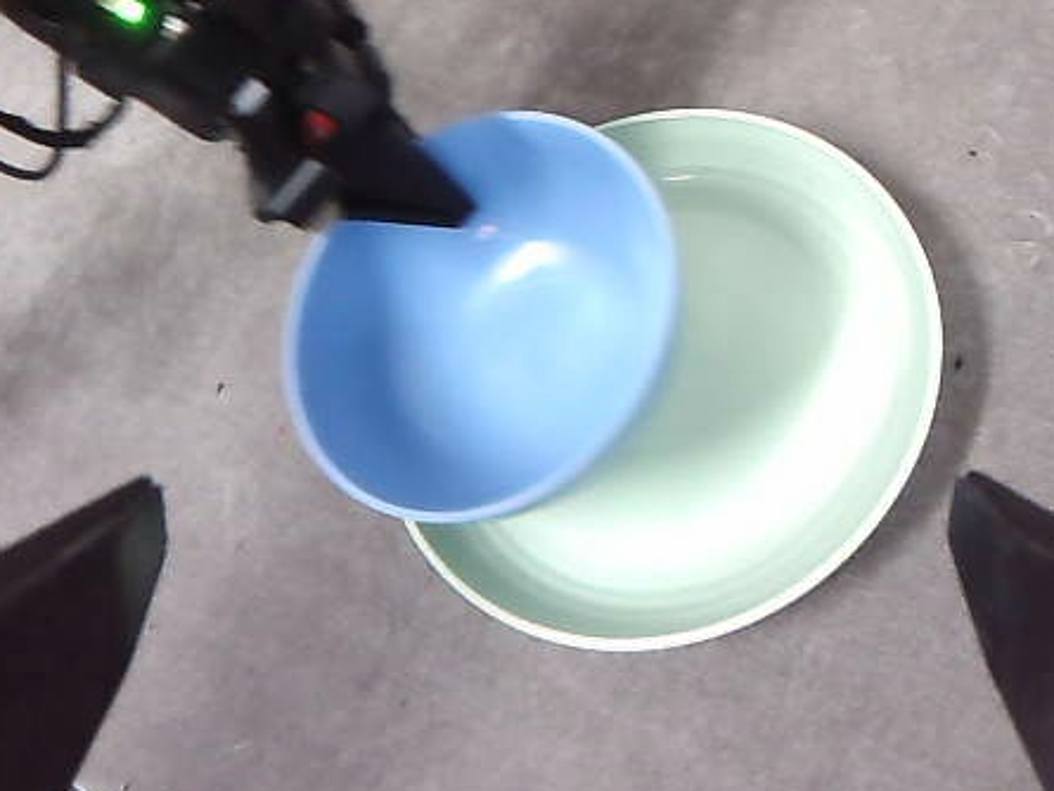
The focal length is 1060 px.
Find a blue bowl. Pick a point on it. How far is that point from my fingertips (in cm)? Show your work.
Where the fingertips would meet: pixel (565, 508), depth ~ 12.3 cm
Blue bowl: pixel (467, 363), depth ~ 38.8 cm
Ahead = object depth - fingertip depth = 38.8 - 12.3 = 26.5 cm
Right of the fingertips ~ -3.3 cm
Down from the fingertips ~ 1.1 cm
Straight-line distance = sqrt(ahead**2 + right**2 + down**2) = sqrt(26.5**2 + (-3.3)**2 + 1.1**2) = 26.7 cm
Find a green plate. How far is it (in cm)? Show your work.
Location: (770, 451)
Edge pixels: (587, 647), (831, 146)
Size in pixels = sqrt((831 - 587)**2 + (647 - 146)**2) = 557 px
Actual size ~ 18.6 cm
Depth = focal length * actual size / size in pixels = 1060 * 18.6 / 557 = 35.4 cm
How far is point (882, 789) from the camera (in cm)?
29.8
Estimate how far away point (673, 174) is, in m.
0.417
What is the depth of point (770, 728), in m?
0.317
